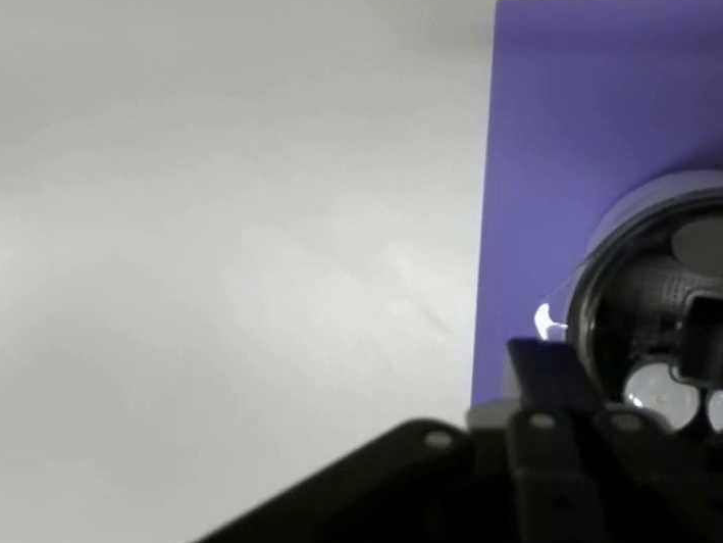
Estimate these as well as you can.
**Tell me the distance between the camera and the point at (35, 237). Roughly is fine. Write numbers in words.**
forty centimetres

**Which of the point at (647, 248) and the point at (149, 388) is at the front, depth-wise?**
the point at (647, 248)

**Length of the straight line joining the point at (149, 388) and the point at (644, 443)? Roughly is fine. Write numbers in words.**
thirty-one centimetres

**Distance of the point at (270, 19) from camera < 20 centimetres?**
no

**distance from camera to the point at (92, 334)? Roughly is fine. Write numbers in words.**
forty centimetres

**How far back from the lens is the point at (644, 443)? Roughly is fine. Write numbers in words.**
twelve centimetres

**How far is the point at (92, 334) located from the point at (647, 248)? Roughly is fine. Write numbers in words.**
twenty-nine centimetres

